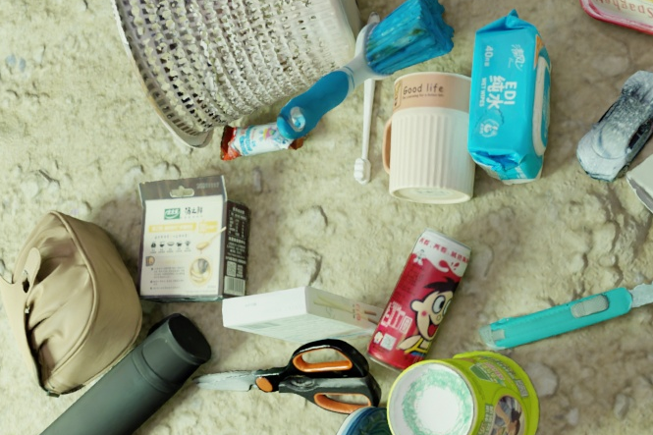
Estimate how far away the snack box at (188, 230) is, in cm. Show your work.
Edge pixels: (194, 177), (194, 301)
Real span across the line of sight ≈ 13.1 cm
Span in pixels = 301 - 177 = 124 px
Focal length ≈ 900 px
Depth = focal length · real span / span in pixels = 900 · 13.1 / 124 = 95.1 cm
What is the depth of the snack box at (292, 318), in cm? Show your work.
Edge pixels: (222, 321), (381, 309)
Real span across the line of sight ≈ 14.6 cm
Span in pixels = √((381 - 222)² + (321 - 309)²) = 159 px
Depth = focal length · real span / span in pixels = 900 · 14.6 / 159 = 82.6 cm
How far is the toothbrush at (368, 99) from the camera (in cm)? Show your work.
Edge pixels: (370, 15), (360, 184)
Real span across the line of sight ≈ 17.1 cm
Span in pixels = √((370 - 360)² + (184 - 15)²) = 169 px
Depth = focal length · real span / span in pixels = 900 · 17.1 / 169 = 91.1 cm
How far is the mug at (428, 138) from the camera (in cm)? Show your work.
Edge pixels: (428, 72), (428, 203)
Real span across the line of sight ≈ 12.5 cm
Span in pixels = 203 - 72 = 131 px
Depth = focal length · real span / span in pixels = 900 · 12.5 / 131 = 85.9 cm
